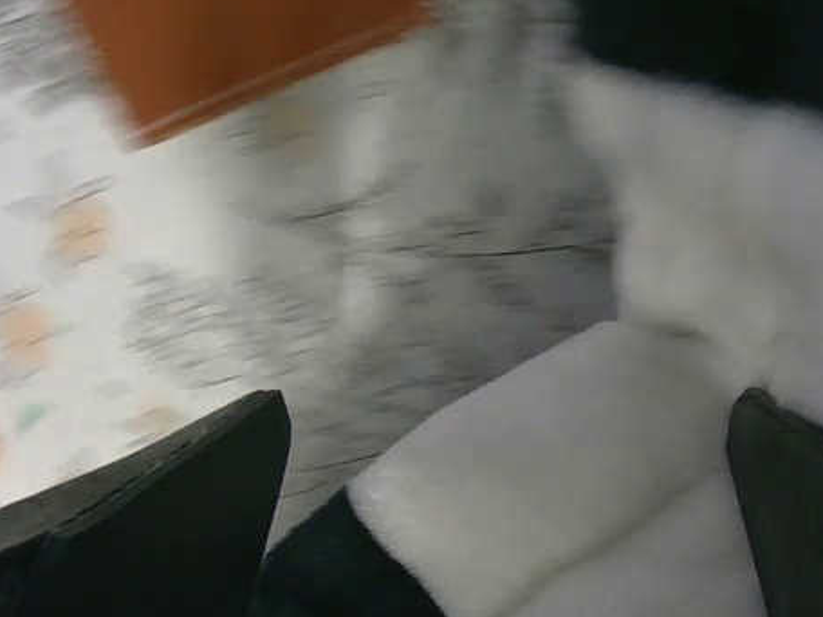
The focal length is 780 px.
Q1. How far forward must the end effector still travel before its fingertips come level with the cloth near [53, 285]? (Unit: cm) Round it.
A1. 5 cm

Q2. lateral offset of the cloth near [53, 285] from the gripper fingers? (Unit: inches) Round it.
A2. left 5 in

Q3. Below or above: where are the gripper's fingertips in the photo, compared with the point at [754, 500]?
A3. above

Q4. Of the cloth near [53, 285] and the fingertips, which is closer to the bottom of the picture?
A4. the fingertips

